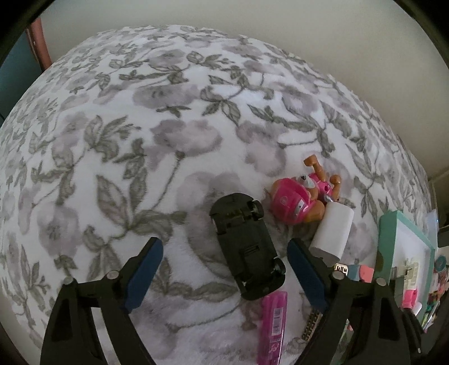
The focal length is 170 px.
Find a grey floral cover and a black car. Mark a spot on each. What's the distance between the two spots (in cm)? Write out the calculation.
Grey floral cover: at (120, 148), depth: about 13.8 cm
Black car: at (256, 267), depth: about 10.0 cm
Difference in the image plane: about 14.7 cm
Depth difference = 13.8 - 10.0 = 3.8 cm
Distance = sqrt(difference in the image plane^2 + depth difference^2) = sqrt(14.7^2 + 3.8^2) = 15.2 cm
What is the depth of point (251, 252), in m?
0.103
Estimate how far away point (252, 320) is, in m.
0.108
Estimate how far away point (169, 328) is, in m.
0.098
